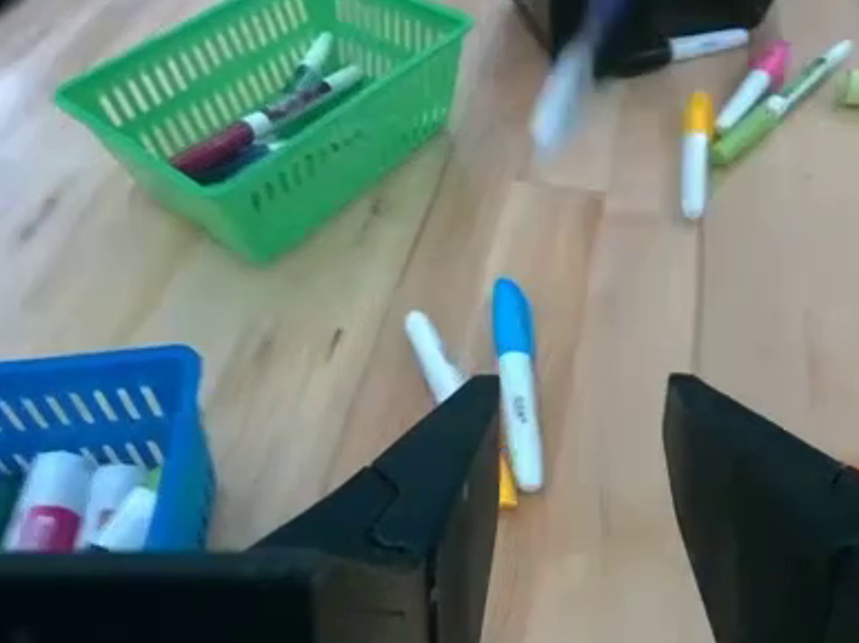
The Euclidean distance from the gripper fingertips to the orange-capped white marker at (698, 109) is 28.2 cm.
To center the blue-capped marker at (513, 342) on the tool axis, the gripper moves 1.4 cm to the left and 5.6 cm down.
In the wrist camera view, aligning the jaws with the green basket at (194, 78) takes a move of 16.8 cm to the left and 3.2 cm up.
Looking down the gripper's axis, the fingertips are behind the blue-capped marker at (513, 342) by 14.9 cm.
